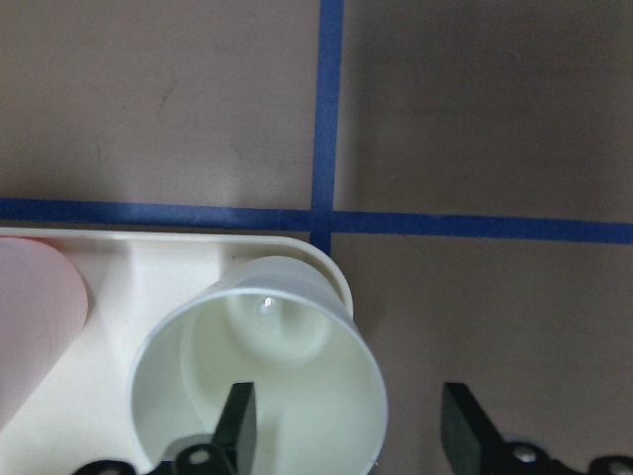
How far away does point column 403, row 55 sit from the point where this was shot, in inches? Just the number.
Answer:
7.7
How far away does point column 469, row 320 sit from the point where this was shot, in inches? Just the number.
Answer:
8.7
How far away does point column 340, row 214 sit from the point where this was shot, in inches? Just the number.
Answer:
8.2
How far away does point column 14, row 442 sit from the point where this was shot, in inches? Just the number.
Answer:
9.1
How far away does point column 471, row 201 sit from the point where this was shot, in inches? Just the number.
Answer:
8.2
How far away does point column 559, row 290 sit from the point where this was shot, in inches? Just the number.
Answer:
8.6
